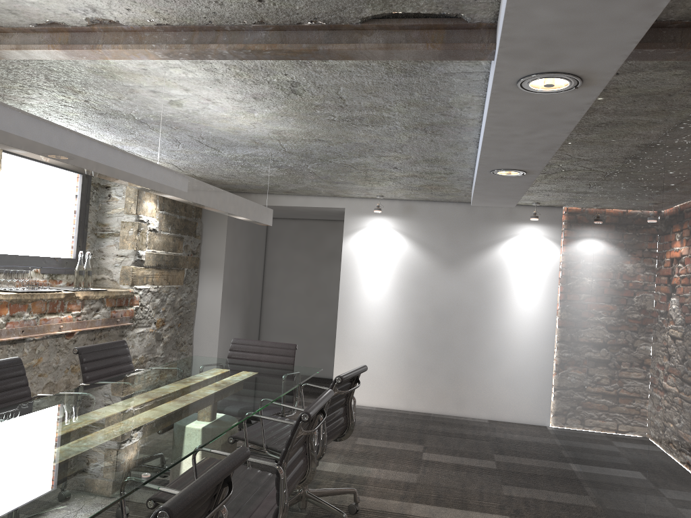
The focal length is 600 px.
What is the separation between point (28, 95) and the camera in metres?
3.11

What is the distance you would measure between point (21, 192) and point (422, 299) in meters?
3.70

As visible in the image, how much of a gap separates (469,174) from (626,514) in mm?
2439

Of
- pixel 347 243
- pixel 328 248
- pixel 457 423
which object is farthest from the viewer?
pixel 328 248

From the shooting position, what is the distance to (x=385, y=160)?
4.16 meters

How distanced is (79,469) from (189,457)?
1.38 m

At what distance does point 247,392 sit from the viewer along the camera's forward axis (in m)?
3.00

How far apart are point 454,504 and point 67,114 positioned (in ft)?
10.7

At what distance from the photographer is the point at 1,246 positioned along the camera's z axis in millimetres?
4217

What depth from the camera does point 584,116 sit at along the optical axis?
9.15 feet

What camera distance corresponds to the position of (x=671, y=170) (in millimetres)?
2857

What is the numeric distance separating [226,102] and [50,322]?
2.25 metres

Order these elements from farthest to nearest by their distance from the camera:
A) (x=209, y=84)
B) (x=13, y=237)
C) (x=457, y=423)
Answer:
(x=457, y=423) > (x=13, y=237) > (x=209, y=84)

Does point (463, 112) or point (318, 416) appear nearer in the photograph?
point (318, 416)

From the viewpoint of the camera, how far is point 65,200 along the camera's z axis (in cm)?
487

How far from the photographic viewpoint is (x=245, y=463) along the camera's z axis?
154 inches

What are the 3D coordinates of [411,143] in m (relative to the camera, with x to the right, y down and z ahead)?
(0.40, -0.70, 3.59)

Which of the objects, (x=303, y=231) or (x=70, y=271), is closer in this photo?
(x=70, y=271)

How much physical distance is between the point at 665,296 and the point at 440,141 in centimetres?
145

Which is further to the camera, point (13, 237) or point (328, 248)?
point (328, 248)

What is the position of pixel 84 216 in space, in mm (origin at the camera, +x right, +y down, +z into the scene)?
(-2216, -364, 5085)

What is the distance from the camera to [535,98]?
2.15 meters

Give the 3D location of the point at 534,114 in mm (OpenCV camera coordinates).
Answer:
(738, -566, 2342)
